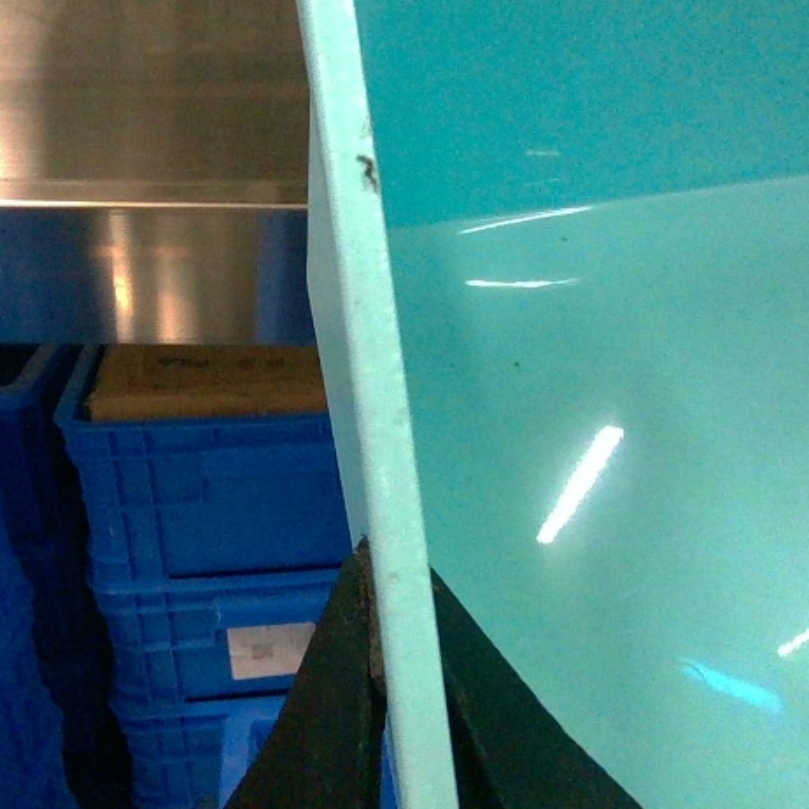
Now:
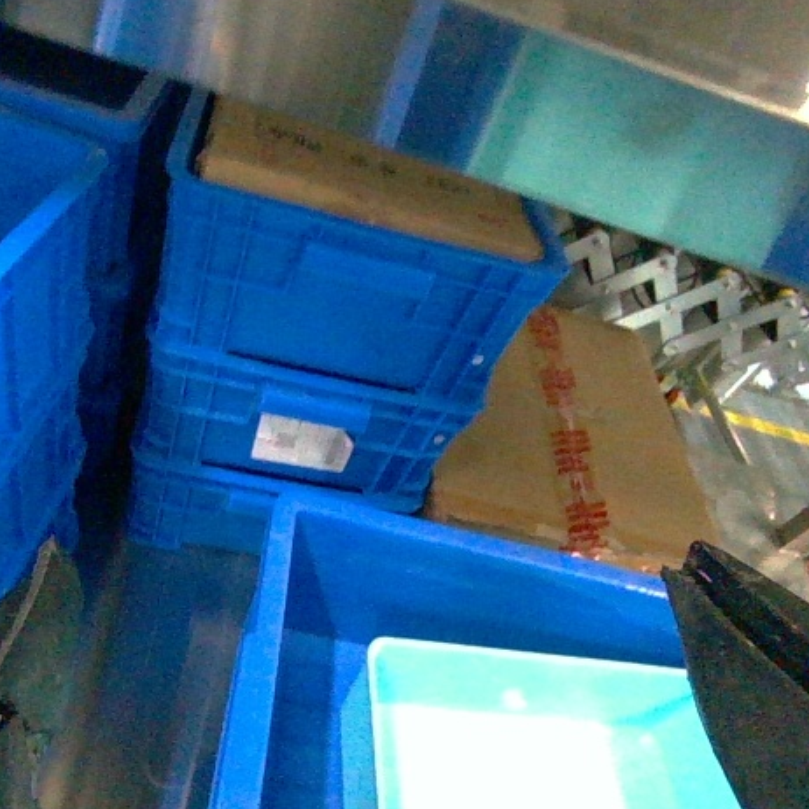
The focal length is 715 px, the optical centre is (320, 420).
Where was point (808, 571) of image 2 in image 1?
out of view
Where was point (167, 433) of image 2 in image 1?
[139, 678]
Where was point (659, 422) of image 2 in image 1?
hidden
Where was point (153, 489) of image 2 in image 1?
[144, 744]
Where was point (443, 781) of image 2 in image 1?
out of view
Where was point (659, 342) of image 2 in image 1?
hidden
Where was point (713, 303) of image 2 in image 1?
hidden
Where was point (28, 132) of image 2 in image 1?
out of view
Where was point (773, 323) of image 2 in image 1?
hidden
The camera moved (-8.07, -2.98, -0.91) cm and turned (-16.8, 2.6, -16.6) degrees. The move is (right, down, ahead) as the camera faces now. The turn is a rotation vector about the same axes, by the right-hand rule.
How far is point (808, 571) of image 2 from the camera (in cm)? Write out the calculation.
Match in image 1: out of view, so can't triangulate
Depth ~ 107.7 cm
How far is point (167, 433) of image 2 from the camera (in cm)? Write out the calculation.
Match in image 1: (139, 678)
Lens distortion: small
With the camera's turn undone = (139, 678) rotated by (16.8, -2.6, 16.6) degrees = (79, 399)
Shift in x = 79 - 167 = -88 px
Pixels from centre = 79 - 320 = -241 px
Depth = (focal length * move right - pixels from centre * move ahead) / shift = (715 * (-8.07) - (-241) * (-0.91)) / (-88) = (-5770.05 - 219.31) / (-88) = -5989.36 / (-88) = 68.1 cm
